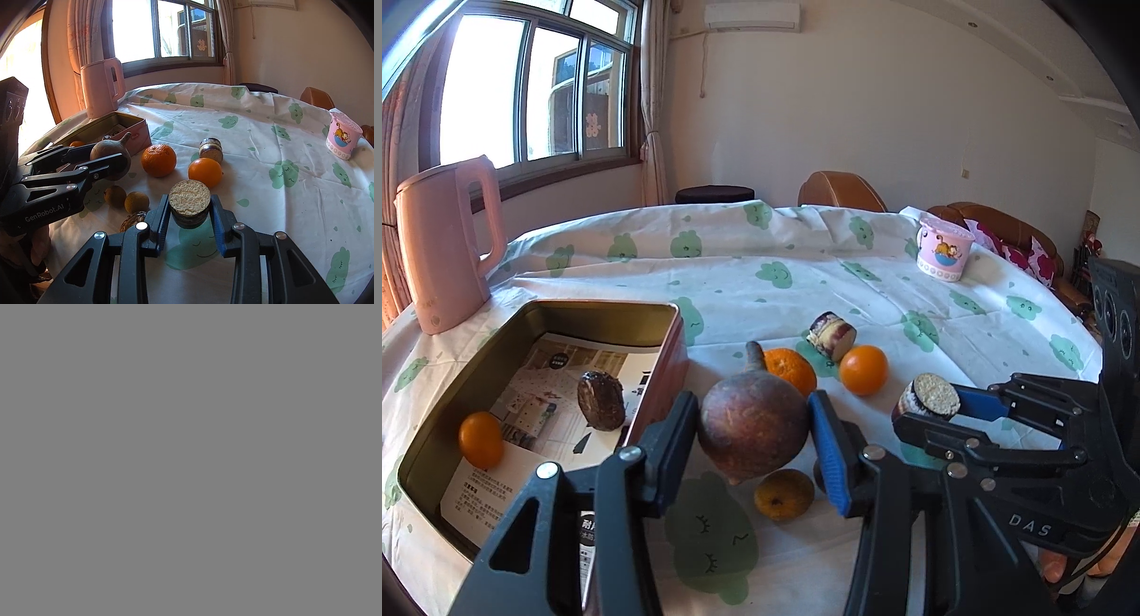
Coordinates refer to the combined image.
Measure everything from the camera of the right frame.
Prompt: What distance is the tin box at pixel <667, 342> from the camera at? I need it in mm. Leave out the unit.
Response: 166

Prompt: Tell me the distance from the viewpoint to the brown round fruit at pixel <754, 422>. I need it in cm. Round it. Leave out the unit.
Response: 10

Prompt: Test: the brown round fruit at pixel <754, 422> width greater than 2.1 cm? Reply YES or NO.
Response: YES

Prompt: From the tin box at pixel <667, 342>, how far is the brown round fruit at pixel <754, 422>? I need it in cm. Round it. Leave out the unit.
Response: 9

